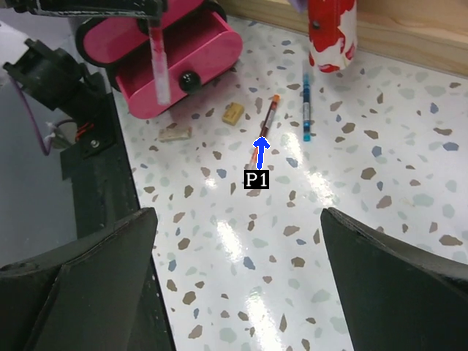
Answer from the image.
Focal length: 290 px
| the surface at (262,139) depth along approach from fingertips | 23 centimeters |
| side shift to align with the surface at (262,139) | right 3 centimeters |
